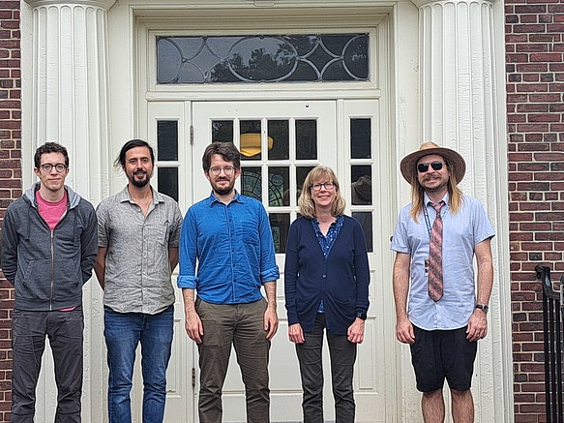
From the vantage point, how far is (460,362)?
6.63 m

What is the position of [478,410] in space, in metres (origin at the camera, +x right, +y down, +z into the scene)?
(1.29, 1.30, 7.76)

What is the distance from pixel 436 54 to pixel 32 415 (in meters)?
3.50

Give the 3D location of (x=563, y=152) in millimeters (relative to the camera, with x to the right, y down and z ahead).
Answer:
(1952, -411, 8180)

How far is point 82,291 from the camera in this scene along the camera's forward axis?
7.23 m

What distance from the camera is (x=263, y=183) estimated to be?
8.38 metres

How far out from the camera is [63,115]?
7.65m

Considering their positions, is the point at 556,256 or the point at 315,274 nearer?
the point at 315,274

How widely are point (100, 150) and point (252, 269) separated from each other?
1.54m

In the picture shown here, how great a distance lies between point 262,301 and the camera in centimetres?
691

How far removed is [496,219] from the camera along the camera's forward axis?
25.8 ft

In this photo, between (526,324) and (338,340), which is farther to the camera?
(526,324)

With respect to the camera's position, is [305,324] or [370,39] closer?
[305,324]

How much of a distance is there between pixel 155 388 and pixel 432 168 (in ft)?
6.79

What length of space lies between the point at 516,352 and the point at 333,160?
1.84 m

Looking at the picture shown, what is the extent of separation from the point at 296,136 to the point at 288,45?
669mm

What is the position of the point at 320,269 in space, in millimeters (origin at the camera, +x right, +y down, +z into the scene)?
(221, 333, 6745)

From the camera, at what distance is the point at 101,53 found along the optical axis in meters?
7.80

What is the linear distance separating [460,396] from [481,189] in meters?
1.58

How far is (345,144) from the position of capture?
8400 millimetres

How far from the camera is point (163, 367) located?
6.94 metres
